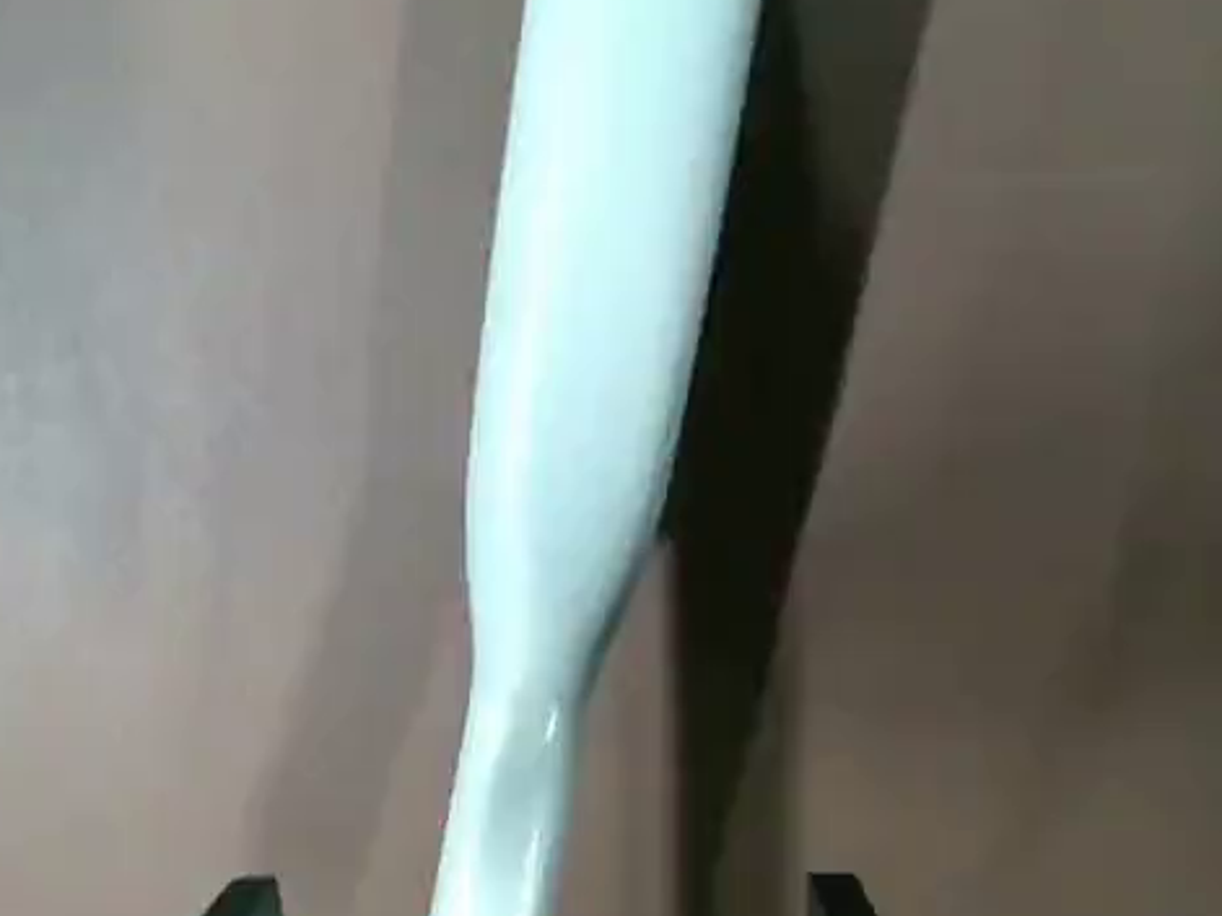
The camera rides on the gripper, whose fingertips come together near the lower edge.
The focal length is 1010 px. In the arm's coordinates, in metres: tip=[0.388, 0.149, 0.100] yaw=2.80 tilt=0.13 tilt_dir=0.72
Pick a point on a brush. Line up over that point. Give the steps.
Brush: at (611, 304)
Where the gripper would land: (572, 803)
Offset right in the image ≈ 0.008 m
Offset up in the image ≈ 0.089 m
Image right, in the arm's axes = (cos(yaw), sin(yaw)) = (cos(2.80), sin(2.80)) = (-0.942, 0.335)
Image up, in the arm's axes = (-sin(yaw), cos(yaw)) = (-0.335, -0.942)
Move = offset right × image right + offset up × image up = 0.008 × (-0.942, 0.335) + 0.089 × (-0.335, -0.942) = (-0.037, -0.081) m
New position = tip + move = (0.388, 0.149) + (-0.037, -0.081) = (0.351, 0.068) m
Distance to move = √((-0.037)² + (-0.081)²) = 0.089 m
Lined up before moving (within 0.02 m)? 0.089 ≥ 0.02, so no
